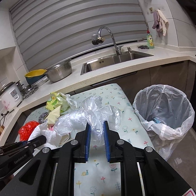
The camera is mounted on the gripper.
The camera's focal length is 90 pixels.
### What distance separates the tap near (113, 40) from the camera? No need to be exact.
Its depth is about 79 centimetres.

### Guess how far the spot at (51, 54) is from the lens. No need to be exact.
I'd estimate 93 centimetres.

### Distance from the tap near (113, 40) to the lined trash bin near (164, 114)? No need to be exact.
My estimate is 79 centimetres.

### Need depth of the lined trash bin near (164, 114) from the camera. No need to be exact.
Around 40 centimetres.

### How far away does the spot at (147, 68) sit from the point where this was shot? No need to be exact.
52 centimetres, roughly.

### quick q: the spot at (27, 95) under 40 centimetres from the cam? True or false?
false

